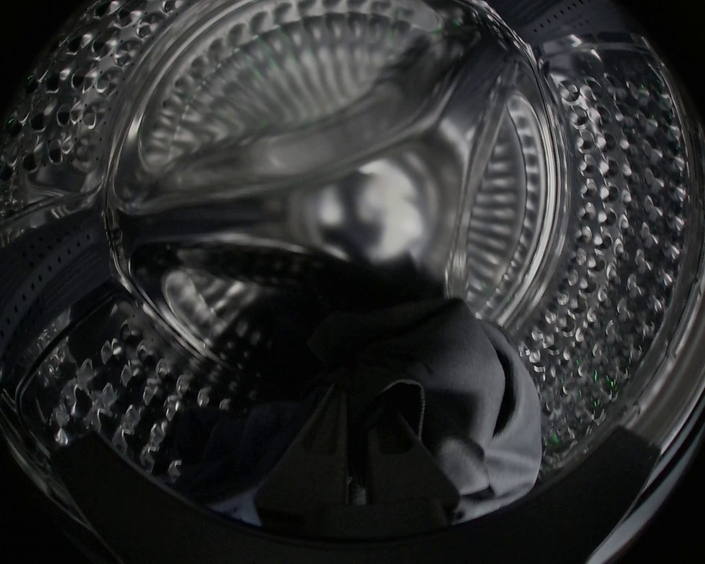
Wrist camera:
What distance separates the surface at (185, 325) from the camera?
0.159 m

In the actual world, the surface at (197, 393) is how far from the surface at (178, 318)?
0.083 m

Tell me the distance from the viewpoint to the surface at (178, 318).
0.153 m

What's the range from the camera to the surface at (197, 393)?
0.148 m

